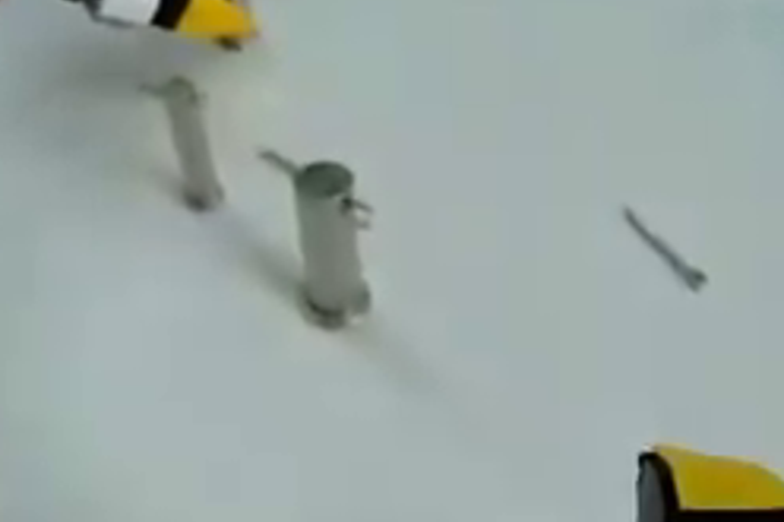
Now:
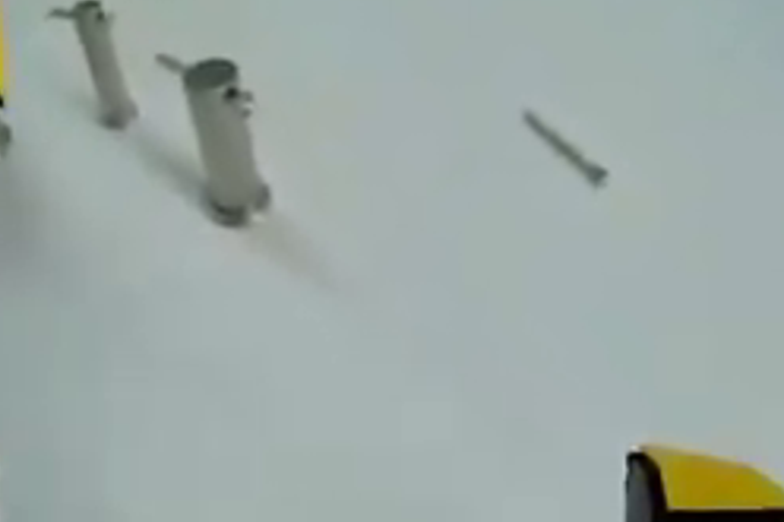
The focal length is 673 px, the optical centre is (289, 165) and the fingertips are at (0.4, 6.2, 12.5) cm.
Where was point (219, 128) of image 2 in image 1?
[329, 234]
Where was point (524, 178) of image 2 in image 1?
[621, 281]
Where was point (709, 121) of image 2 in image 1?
out of view
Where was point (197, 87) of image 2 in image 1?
[309, 192]
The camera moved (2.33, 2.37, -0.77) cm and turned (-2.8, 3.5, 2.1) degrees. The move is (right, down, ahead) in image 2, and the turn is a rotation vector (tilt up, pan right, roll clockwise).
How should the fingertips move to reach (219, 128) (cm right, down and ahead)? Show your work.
Same point in image 1: (329, 234)
Lens distortion: small
Without the rotation = (329, 234) rotated by (2.8, -3.5, -2.1) degrees = (290, 200)
Shift in y = 200 - 128 = 72 px
Pixels from centre = 200 - 165 = 35 px
Depth = (focal length · move down - pixels from centre · move ahead) / shift = (673 · 2.37 - 35 · (-0.77)) / 72 = (1595.01 - (-26.95)) / 72 = 1621.96 / 72 = 22.5 cm
Right of the camera = (x - centre x) · depth / focal length = (219 - 289) · 22.5 / 673 = -2.3 cm
Down from the camera = (y - centre y) · depth / focal length = (128 - 165) · 22.5 / 673 = -1.2 cm
From the fingertips = (right, down, depth) - fingertips = (-2.3, -1.2, 22.5) - (0.4, 6.2, 12.5) = (-2.7, -7.4, 10.0) cm
Would the fingertips close on that exact spot? no
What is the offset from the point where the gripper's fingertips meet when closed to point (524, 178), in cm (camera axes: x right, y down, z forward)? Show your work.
Same point in image 1: (621, 281)
Lens distortion: too large to triangulate
Depth by eye ≈ 26.4 cm
Right of the camera ≈ 9.6 cm
Down from the camera ≈ 0.5 cm
From the fingertips = (right, down, depth) - fingertips = (9.6, 0.5, 26.4) - (0.4, 6.2, 12.5) = (9.2, -5.7, 13.9) cm
Would the fingertips close on that exact spot? no
